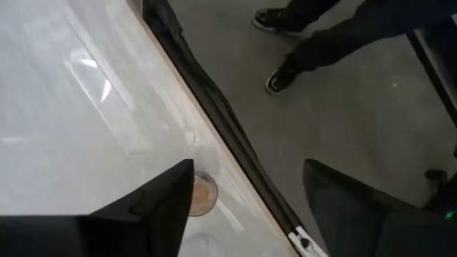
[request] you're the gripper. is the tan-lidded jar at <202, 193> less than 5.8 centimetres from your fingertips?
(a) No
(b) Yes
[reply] a
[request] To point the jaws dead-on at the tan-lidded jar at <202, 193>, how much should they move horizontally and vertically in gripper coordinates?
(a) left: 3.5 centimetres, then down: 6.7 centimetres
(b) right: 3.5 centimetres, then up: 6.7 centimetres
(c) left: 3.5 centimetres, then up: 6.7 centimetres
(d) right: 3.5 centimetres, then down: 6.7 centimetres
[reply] a
